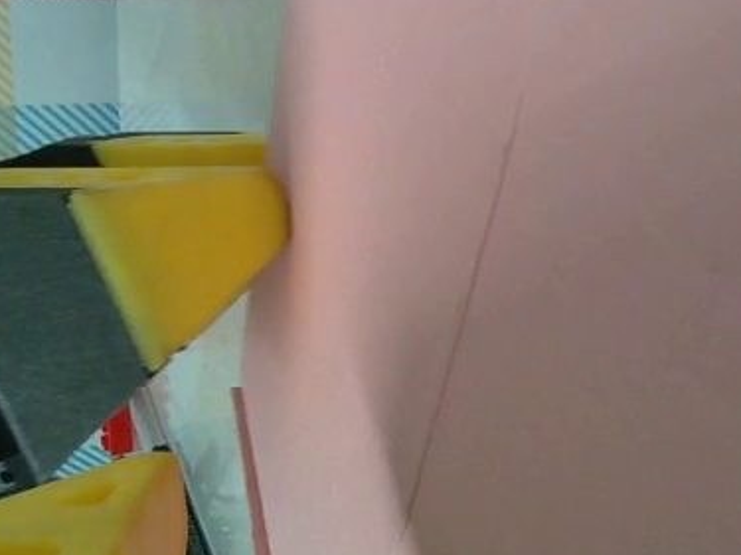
> Sideways, where's the plain pink thin-cardboard paper box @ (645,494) compared to the fingertips?
a) left 2.7cm
b) right 2.7cm
b) right 2.7cm
> Find the depth of the plain pink thin-cardboard paper box.
a) 13.9cm
b) 3.9cm
c) 2.1cm
d) 7.4cm
d) 7.4cm
